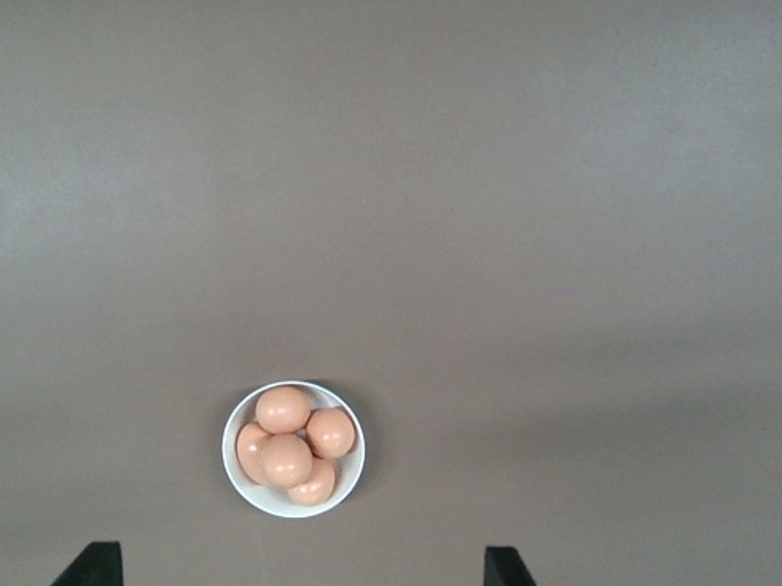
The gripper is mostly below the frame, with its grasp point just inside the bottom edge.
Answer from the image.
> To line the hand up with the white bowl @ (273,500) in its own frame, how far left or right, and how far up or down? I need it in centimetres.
5.1 left and 12.4 down
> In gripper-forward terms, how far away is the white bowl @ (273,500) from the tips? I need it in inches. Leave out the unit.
13.9
